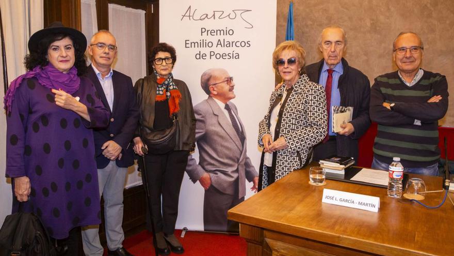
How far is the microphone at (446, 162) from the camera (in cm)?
177.7
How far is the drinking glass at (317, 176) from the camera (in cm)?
188.9
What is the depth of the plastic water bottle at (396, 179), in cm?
170.4
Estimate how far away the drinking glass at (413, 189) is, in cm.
175.1
